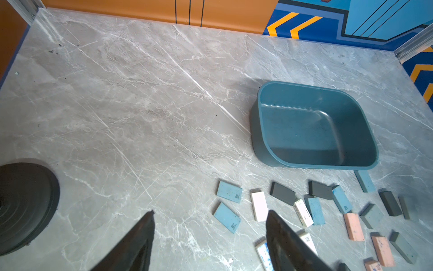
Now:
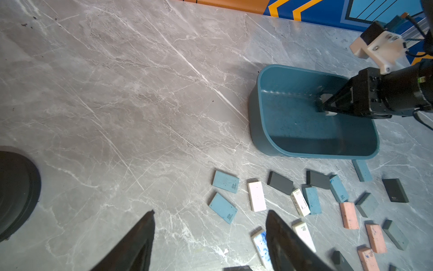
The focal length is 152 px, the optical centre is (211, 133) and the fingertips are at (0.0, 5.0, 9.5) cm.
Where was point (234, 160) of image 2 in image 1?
[237, 171]
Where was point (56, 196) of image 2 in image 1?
[73, 205]
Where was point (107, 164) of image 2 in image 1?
[119, 174]
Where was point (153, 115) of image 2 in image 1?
[161, 129]
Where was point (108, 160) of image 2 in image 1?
[120, 171]
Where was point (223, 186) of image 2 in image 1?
[227, 196]
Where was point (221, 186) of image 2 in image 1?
[225, 196]
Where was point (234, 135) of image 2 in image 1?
[237, 147]
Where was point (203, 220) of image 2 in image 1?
[208, 230]
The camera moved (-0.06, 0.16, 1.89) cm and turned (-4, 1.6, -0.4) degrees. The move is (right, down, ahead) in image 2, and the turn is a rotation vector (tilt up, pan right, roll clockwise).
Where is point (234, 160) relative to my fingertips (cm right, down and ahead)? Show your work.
Match in image 1: (237, 171)
Lens distortion: small
Without the rotation = (237, 171) rotated by (4, -1.6, 0.4) degrees = (232, 160)
Parallax in x = 232 - 234 = -2 px, too small to triangulate
Estimated depth ≈ 28.4 cm
Right of the camera ≈ 4.2 cm
Down from the camera ≈ 4.8 cm
Offset = (right, down, depth) - fingertips = (4.2, 4.8, 28.4) - (0.0, 5.0, 9.5) = (4.2, -0.2, 18.9) cm
Between the fingers? no
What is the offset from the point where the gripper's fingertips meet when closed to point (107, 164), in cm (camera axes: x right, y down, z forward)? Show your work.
Match in image 1: (119, 174)
Lens distortion: small
Without the rotation = (119, 174) rotated by (4, -1.6, 0.4) degrees = (114, 163)
Parallax in x = 114 - 107 = 7 px, too small to triangulate
Estimated depth ≈ 23.8 cm
Right of the camera ≈ -16.4 cm
Down from the camera ≈ 4.5 cm
Offset = (right, down, depth) - fingertips = (-16.4, 4.5, 23.8) - (0.0, 5.0, 9.5) = (-16.4, -0.5, 14.3) cm
Between the fingers? no
